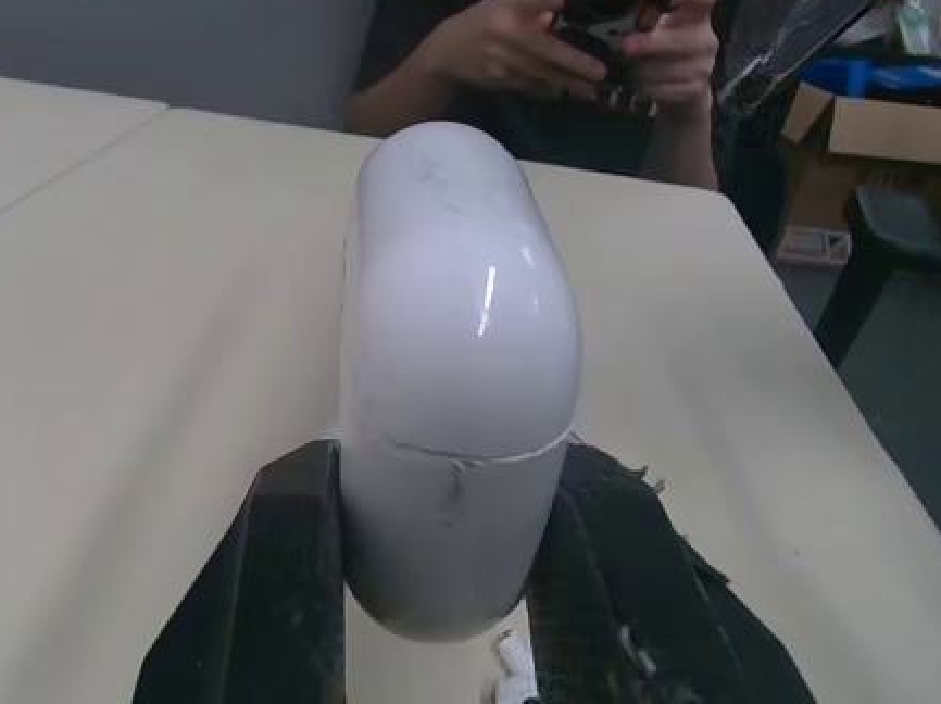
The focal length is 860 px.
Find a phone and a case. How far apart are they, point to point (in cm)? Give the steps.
Phone: pixel (579, 1), depth ≈ 57.8 cm
Case: pixel (453, 350), depth ≈ 6.9 cm
Gap in the image plane ≈ 29.7 cm
Depth gap = 57.8 - 6.9 = 50.9 cm
Straight-line distance = √(gap in the image plane² + depth gap²) = √(29.7² + 50.9²) = 58.9 cm
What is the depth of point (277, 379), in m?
0.305
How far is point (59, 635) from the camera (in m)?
0.201
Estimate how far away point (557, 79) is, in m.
0.652
